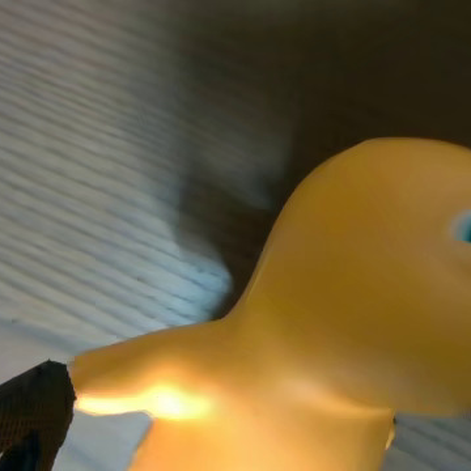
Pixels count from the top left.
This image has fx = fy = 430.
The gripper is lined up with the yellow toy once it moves 2.1 cm to the right and 3.0 cm up.
